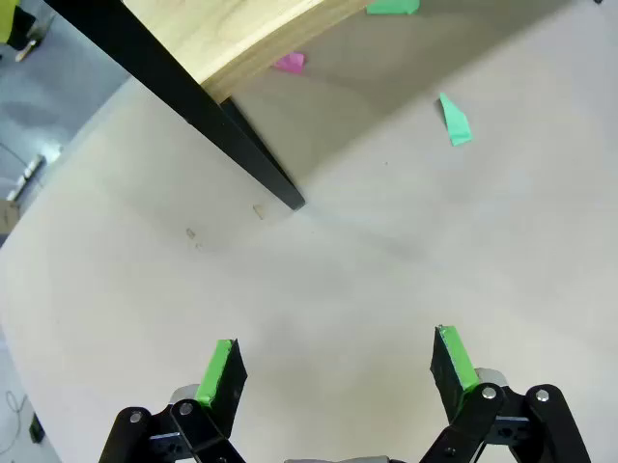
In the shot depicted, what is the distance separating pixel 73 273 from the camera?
0.288 metres

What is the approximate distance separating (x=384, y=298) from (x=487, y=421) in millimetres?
158

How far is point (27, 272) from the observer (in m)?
0.305

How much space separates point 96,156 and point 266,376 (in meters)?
0.267

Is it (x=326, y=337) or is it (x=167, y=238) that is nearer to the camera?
(x=326, y=337)

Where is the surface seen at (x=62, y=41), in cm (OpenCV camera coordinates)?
(-169.4, -132.4, 165.1)

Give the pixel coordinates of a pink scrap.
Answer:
(290, 63)

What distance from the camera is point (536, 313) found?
0.212 metres

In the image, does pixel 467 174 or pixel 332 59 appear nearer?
pixel 467 174

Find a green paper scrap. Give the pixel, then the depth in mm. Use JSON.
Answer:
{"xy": [454, 121], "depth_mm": 238}

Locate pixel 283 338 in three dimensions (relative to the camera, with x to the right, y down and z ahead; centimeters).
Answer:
(-2.1, 7.2, 24.4)

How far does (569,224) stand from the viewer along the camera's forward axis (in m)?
0.214

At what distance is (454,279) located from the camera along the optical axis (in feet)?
0.745

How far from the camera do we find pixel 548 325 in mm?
209

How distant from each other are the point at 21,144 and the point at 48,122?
0.997 ft

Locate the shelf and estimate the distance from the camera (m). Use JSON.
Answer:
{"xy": [193, 29], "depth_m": 0.100}

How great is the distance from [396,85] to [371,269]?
144 mm

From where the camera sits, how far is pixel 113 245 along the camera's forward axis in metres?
0.281

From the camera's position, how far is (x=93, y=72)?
4.996 feet

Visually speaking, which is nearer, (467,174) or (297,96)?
(467,174)
